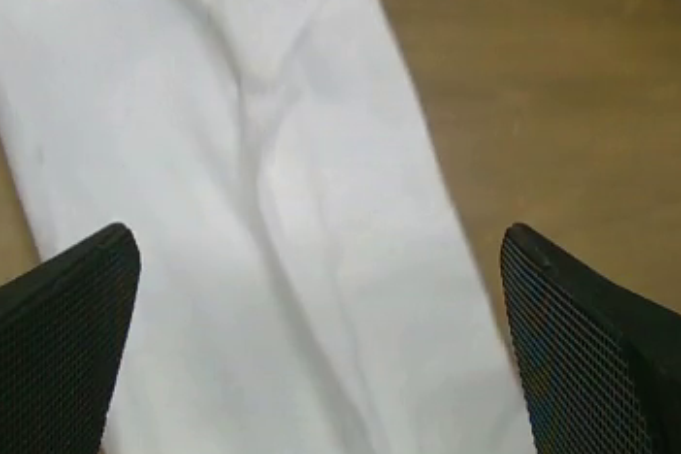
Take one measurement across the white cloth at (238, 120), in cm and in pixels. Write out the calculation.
Real size ≈ 20.6 cm
Edge pixels: (21, 196), (402, 64)
Size in pixels = √((402 − 21)² + (196 − 64)²) = 403 px
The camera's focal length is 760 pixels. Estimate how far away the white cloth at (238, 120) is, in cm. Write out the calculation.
Distance from the camera = focal length × real size ÷ size in pixels = 760 × 20.6 ÷ 403 = 38.8 cm
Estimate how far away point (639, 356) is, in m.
0.08
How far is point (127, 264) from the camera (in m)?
0.14
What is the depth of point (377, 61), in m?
0.41
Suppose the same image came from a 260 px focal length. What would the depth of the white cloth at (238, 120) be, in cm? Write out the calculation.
Distance from the camera = focal length × real size ÷ size in pixels = 260 × 20.6 ÷ 403 = 13.3 cm
